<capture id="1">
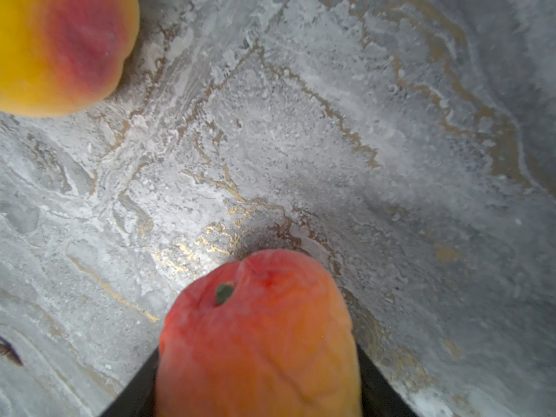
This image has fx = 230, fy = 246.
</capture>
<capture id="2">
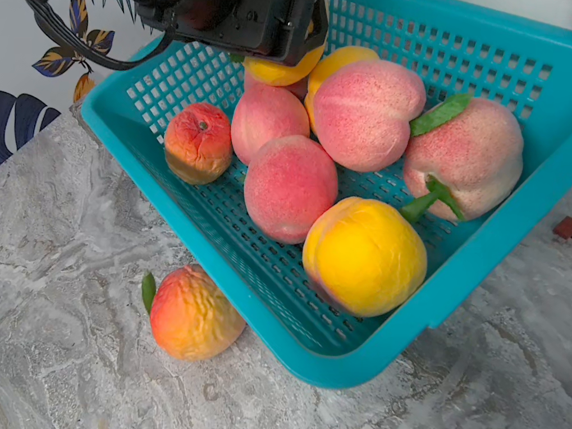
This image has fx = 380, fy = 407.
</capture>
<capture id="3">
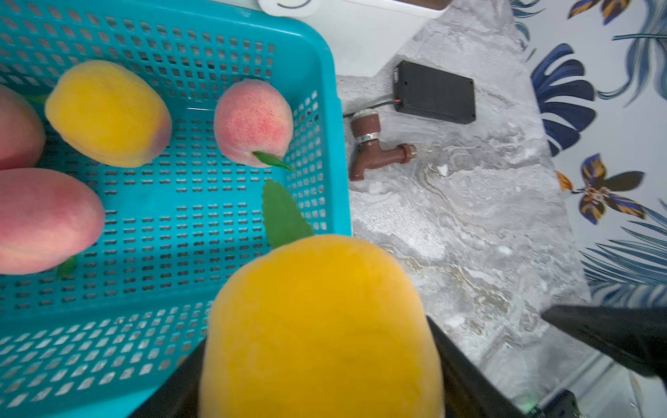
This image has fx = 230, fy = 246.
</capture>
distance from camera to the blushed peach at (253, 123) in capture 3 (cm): 20.1
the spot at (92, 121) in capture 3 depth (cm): 16.9
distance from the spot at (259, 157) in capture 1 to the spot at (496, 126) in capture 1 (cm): 9.6
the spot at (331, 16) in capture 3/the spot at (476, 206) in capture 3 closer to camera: spot at (331, 16) in capture 3
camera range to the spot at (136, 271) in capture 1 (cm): 12.5
